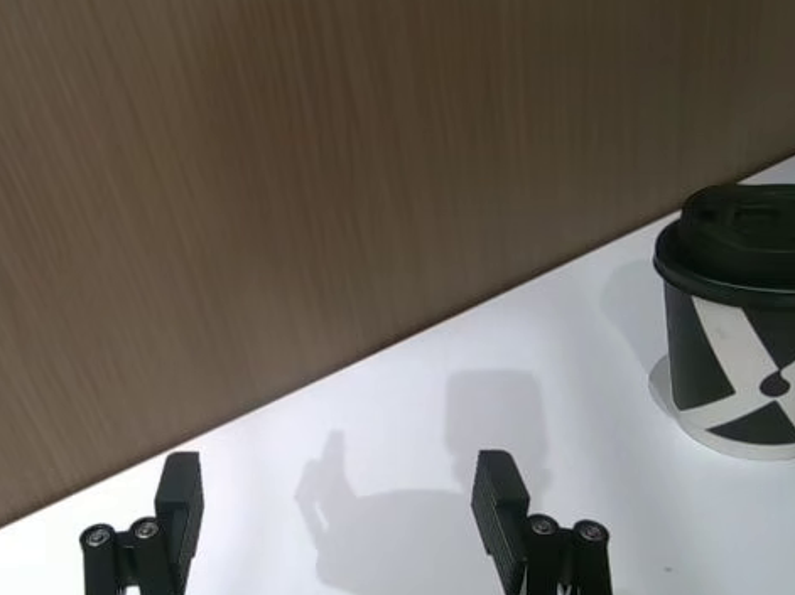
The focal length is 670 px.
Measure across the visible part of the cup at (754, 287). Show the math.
Physical size ≈ 12.1 cm
Opposite edges: (754, 186), (754, 457)
Size in the image = 457 - 186 = 271 px
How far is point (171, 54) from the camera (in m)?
0.321
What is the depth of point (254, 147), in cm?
35.9
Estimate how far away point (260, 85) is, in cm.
34.6
